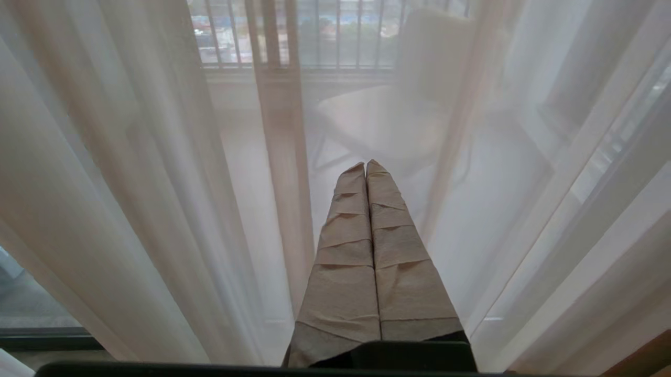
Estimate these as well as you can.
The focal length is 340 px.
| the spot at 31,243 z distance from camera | 0.454 m |
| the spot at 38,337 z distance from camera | 1.110 m |
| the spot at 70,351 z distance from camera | 1.132 m |
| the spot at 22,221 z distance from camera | 0.424 m |
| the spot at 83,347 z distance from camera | 1.133 m |
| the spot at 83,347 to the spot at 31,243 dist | 0.939 m |
